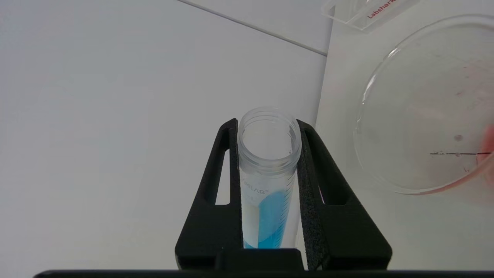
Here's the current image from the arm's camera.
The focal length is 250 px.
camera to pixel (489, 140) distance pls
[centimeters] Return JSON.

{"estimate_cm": 17.9}

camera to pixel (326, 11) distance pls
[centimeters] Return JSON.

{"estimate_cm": 41.8}

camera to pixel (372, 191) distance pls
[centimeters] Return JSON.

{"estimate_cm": 28.0}

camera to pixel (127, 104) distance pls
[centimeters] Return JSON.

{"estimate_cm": 32.3}

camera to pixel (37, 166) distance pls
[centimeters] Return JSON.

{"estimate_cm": 28.8}

